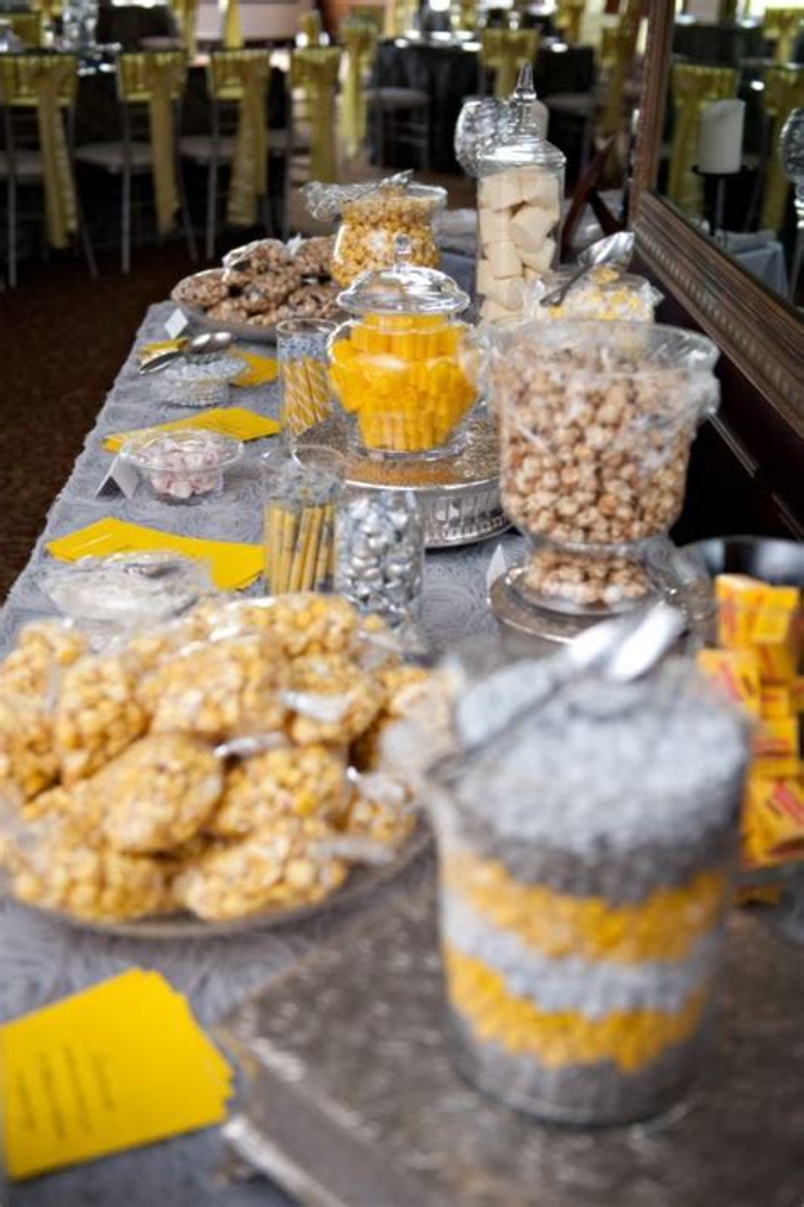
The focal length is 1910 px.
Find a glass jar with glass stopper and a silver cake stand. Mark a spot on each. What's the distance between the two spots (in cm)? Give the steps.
Glass jar with glass stopper: at (518, 205), depth ≈ 230.2 cm
Silver cake stand: at (433, 482), depth ≈ 193.1 cm
Offset across the image ≈ 37.2 cm
Depth offset = 230.2 - 193.1 = 37.1 cm
Total distance = √(offset across the image² + depth offset²) = √(37.2² + 37.1²) = 52.5 cm
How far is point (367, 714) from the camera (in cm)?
149.6
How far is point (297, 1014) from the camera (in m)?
1.253
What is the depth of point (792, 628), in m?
1.421
